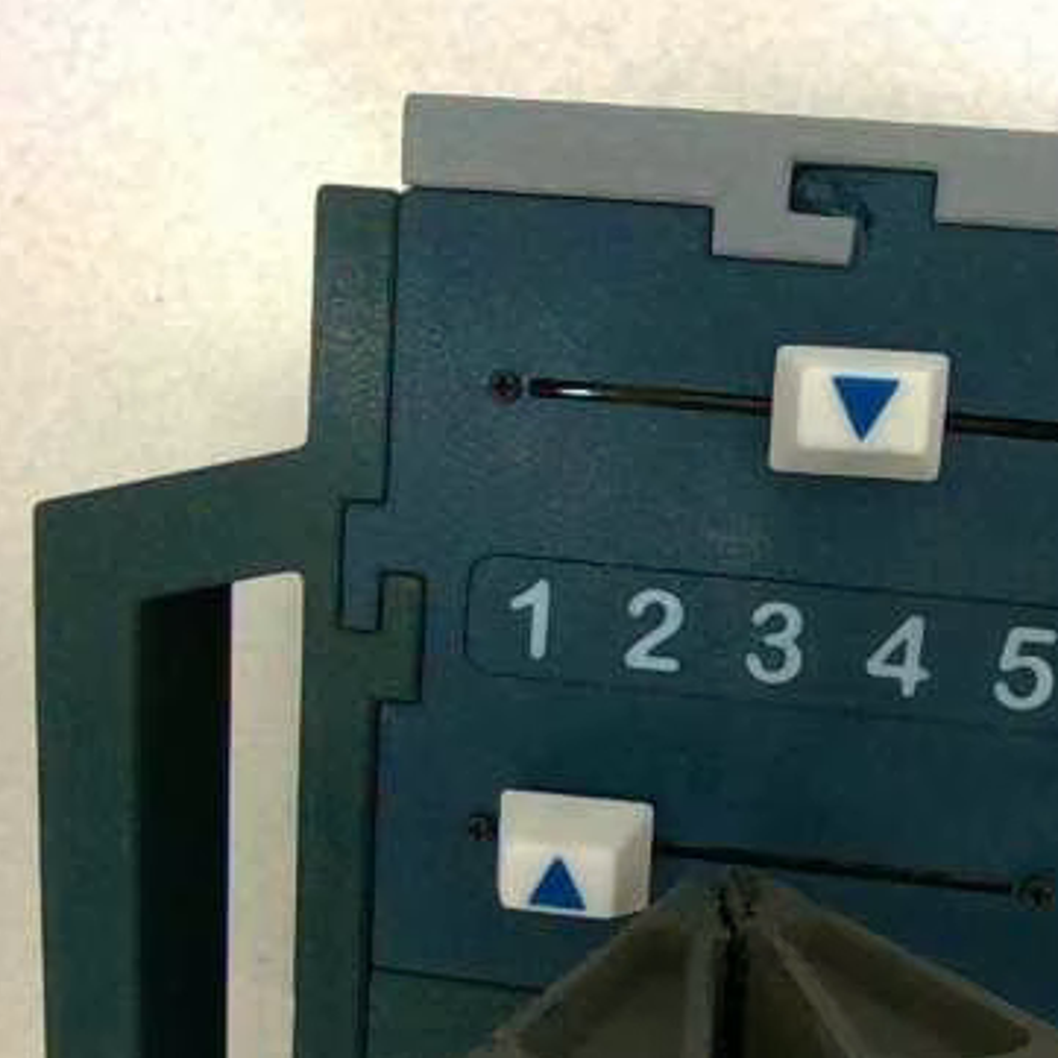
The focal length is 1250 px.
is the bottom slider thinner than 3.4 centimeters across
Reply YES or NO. YES
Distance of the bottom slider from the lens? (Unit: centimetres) 15
